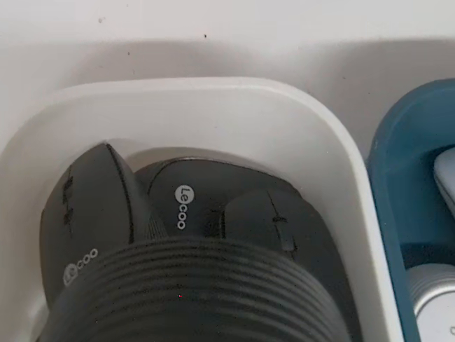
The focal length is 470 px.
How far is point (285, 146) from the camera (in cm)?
23.3
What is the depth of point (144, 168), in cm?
23.9
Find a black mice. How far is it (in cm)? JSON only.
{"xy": [190, 187], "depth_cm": 22.9}
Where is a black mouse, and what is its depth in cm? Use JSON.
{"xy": [101, 216], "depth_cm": 19.9}
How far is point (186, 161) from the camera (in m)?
0.237
